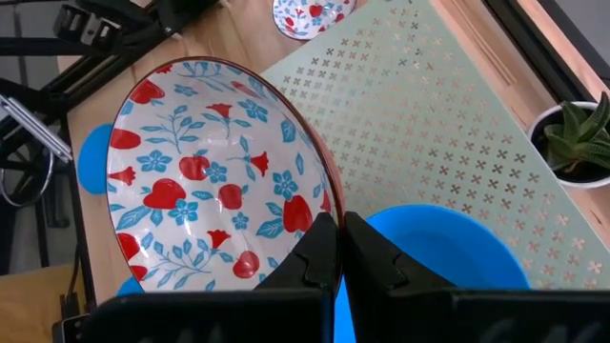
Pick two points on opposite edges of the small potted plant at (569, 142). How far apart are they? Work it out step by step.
Actual size ~ 7.0 cm
Edges: (569, 102), (569, 185)
Size in the image = 185 - 102 = 83 px
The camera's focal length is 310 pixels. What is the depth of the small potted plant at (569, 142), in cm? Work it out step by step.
Distance from the camera = focal length * actual size / size in the image = 310 * 7.0 / 83 = 26.1 cm
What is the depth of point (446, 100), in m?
0.245
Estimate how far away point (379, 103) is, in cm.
26.4
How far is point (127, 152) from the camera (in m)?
0.150
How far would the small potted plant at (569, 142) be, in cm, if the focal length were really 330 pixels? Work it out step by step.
Distance from the camera = focal length * actual size / size in the image = 330 * 7.0 / 83 = 27.8 cm
